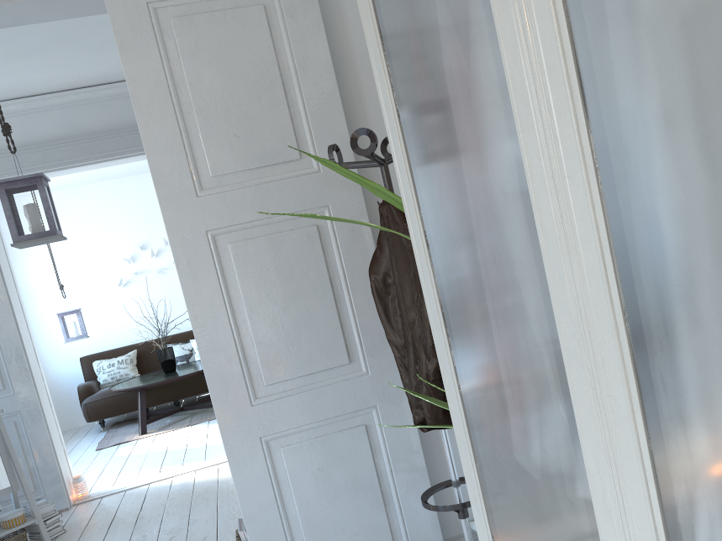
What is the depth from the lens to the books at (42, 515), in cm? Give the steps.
Edge pixels: (25, 513), (58, 512)
Physical span parallel to the image plane ≈ 20.9 cm
Span in pixels = √((58 − 25)² + (513 − 512)²) = 33 px
Focal length ≈ 750 px
Distance from the camera = focal length × physical span / span in pixels = 750 × 20.9 / 33 = 475.0 cm
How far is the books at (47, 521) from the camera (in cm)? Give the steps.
Edge pixels: (26, 527), (62, 523)
Physical span parallel to the image plane ≈ 22.8 cm
Span in pixels = √((62 − 26)² + (527 − 523)²) = 36 px
Distance from the camera = focal length × physical span / span in pixels = 750 × 22.8 / 36 = 475.0 cm
